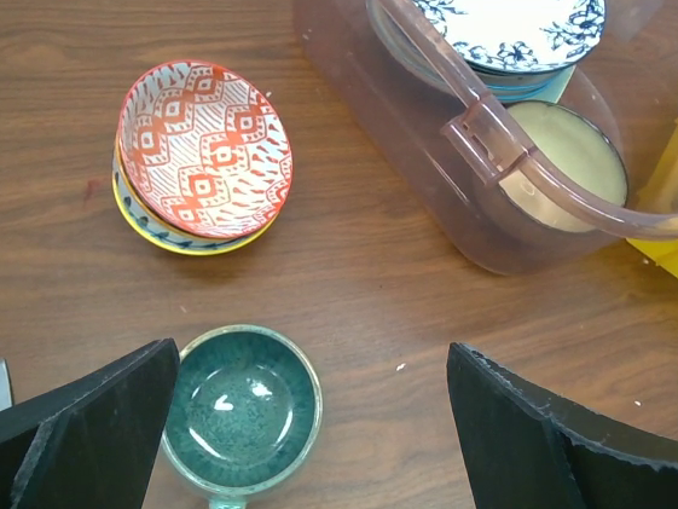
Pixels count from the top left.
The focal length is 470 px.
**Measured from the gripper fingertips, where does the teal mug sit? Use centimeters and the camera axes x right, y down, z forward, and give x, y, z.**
-5.6, 6.5, 18.2

